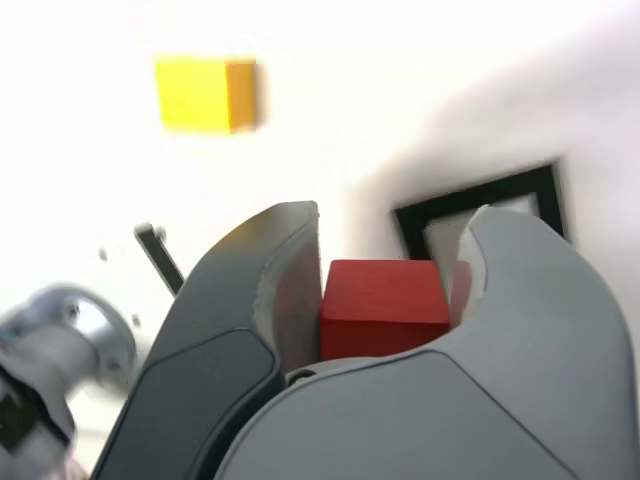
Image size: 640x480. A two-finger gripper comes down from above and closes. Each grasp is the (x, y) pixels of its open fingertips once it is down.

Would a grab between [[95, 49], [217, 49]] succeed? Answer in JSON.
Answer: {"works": false, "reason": "finger_hits_object"}

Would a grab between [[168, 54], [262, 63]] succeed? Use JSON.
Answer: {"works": true}

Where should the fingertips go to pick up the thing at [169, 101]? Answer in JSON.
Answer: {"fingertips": [[212, 138], [249, 44]]}

